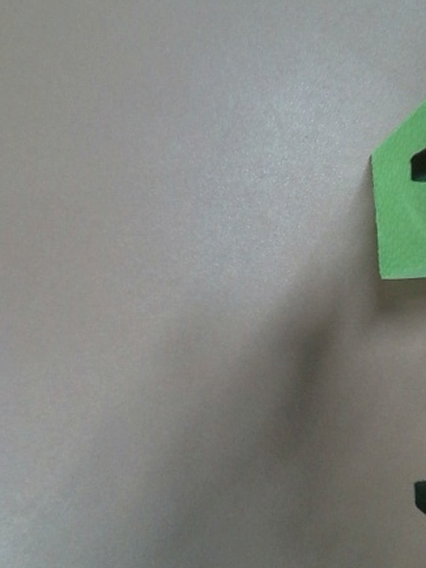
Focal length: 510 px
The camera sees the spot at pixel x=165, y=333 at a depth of 0.23 metres.
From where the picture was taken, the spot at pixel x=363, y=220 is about 0.23 metres away.
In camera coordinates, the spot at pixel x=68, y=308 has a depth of 0.23 metres.
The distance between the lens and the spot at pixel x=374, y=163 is 0.23 metres.
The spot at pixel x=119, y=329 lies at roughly 0.23 metres from the camera.
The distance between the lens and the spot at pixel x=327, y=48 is 0.24 metres.
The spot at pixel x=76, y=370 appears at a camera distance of 0.23 metres.
